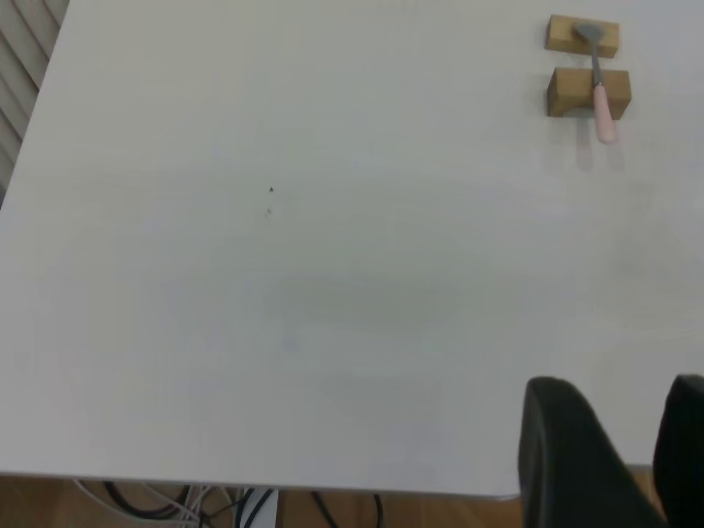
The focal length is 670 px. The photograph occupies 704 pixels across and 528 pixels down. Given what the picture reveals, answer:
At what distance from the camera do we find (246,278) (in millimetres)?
522

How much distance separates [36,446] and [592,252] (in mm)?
429

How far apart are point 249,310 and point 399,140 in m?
0.197

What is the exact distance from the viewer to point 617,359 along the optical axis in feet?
1.603

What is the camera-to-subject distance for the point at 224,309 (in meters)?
0.511

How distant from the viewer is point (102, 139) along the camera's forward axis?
0.583 meters

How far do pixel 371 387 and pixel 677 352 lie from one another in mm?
222

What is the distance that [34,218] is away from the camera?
549 millimetres

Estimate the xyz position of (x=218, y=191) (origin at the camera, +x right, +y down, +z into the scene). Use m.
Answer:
(-0.117, -0.066, 0.558)

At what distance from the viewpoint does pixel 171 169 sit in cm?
56.8

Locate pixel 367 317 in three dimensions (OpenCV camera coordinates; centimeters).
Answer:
(0.6, 3.4, 50.7)

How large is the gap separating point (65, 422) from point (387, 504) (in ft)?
2.937

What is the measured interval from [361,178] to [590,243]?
0.190 metres

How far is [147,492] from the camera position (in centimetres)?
133.6

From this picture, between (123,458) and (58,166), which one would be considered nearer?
(123,458)

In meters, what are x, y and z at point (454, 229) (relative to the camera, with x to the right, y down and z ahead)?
(0.076, -0.034, 0.538)

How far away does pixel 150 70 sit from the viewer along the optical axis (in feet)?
2.018

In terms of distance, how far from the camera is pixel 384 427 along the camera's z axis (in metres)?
0.470

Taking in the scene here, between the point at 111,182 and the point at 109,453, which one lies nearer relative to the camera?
the point at 109,453

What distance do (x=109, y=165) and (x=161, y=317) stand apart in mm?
151
